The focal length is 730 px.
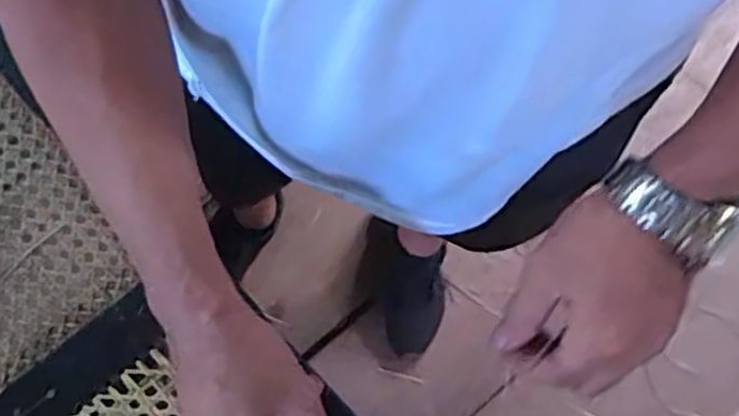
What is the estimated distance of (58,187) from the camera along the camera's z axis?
0.48 metres

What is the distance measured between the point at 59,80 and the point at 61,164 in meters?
0.17

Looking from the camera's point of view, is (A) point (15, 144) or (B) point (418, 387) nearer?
(A) point (15, 144)

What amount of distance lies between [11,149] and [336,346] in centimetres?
88.8

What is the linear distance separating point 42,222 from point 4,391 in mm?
119

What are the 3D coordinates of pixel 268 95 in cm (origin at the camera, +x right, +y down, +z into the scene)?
(-5.3, -5.8, 37.2)

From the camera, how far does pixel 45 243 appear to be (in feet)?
1.56

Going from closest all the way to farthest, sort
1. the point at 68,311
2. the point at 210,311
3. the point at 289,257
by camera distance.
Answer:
the point at 210,311
the point at 68,311
the point at 289,257

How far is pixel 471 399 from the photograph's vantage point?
4.238 ft

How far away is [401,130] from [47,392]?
29.9 cm

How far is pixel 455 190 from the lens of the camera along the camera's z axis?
0.45m

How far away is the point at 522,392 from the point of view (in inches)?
51.25

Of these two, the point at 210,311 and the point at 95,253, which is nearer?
the point at 210,311

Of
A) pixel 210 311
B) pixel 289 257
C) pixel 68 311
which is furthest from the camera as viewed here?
pixel 289 257

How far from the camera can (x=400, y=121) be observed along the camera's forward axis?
37.0 centimetres

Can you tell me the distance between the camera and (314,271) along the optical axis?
4.114 feet

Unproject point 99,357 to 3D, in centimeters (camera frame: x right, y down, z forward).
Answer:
(-18.7, 10.4, 47.6)

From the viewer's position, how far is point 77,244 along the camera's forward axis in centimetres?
48.0

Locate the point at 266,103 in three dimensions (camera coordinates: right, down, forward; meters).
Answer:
(-0.056, -0.055, 0.382)

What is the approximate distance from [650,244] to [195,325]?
245mm

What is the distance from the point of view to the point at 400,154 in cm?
41.0

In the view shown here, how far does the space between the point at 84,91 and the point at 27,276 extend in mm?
195
